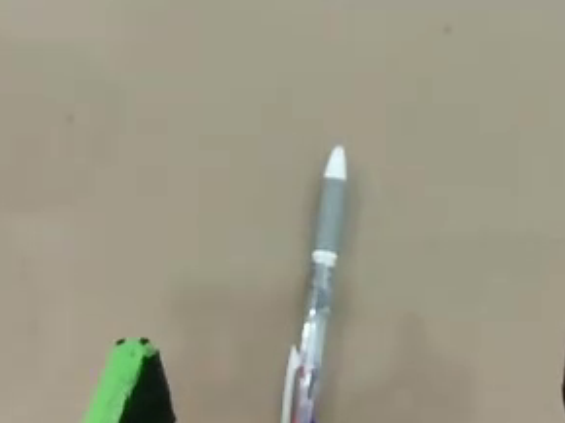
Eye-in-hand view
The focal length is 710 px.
estimated 3D distance, the dark pen seen at column 318, row 293 to the surface at column 225, row 351 (inches)	1.9
the surface at column 225, row 351 distance to camera (inches)	12.3
measured depth of the dark pen seen at column 318, row 293 (inches)	12.3
the surface at column 310, row 96 distance from viewpoint (inches)	13.3
